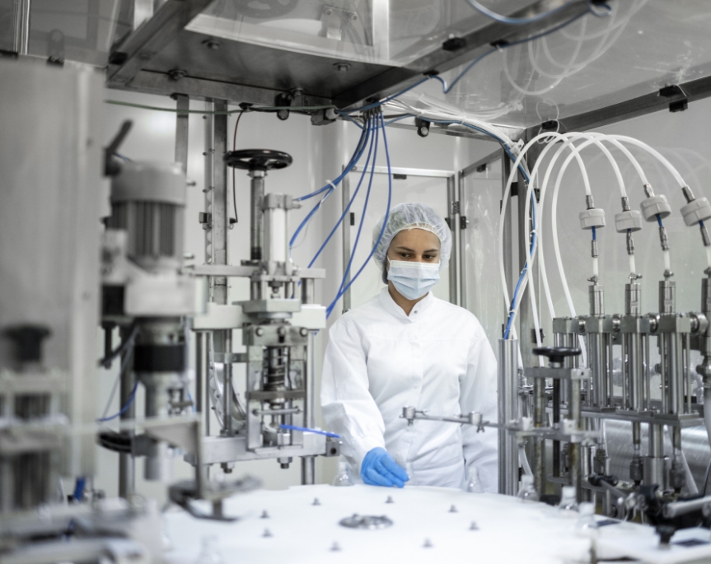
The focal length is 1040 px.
[request] What distance is the face mask at (x=413, y=277) from the camera at?
[reply] approximately 3.01 m
[request] What distance is the black handwheel at (x=258, y=159) from the camera at?
[reply] approximately 2.23 m
[request] What distance is the stainless steel pipe at (x=507, y=415) from the camera at?
[reply] approximately 2.49 m
[request] What distance is point (x=509, y=350) from the camera at?
[reply] approximately 2.50 m
[request] What distance is point (x=105, y=23) from the camera at?
[reply] approximately 2.40 m
